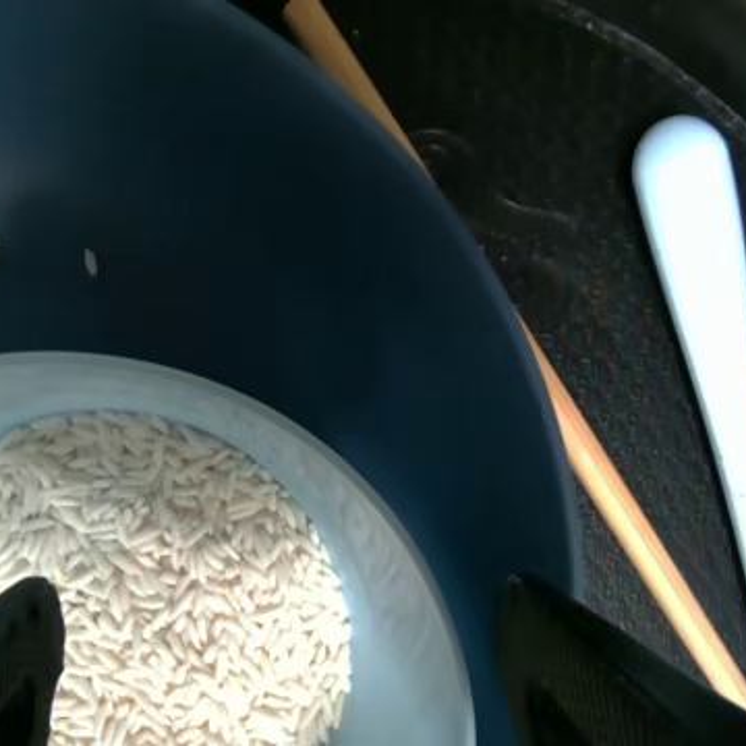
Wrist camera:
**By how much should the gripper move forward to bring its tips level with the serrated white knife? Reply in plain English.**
Measured along the approach axis, the fingertips are short of the serrated white knife by 80 mm.

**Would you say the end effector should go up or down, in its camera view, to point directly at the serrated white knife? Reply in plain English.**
To aim directly at the serrated white knife, the end effector must shift, in its own camera frame, up.

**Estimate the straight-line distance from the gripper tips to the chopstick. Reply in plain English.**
From the end effector fingertips to the chopstick it is 89 mm.

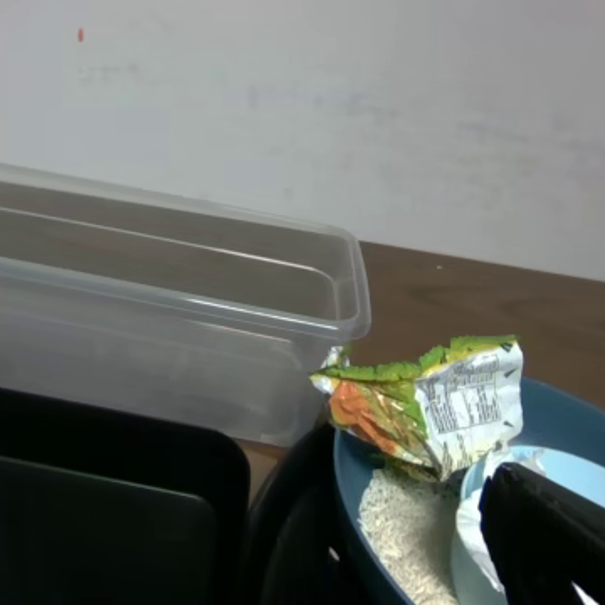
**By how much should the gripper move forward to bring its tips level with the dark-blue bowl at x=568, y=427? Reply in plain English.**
Measured along the approach axis, the fingertips are short of the dark-blue bowl by 193 mm.

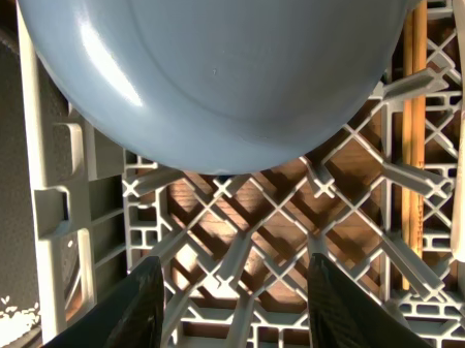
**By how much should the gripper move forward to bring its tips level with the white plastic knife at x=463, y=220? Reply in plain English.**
Measured along the approach axis, the fingertips are short of the white plastic knife by 108 mm.

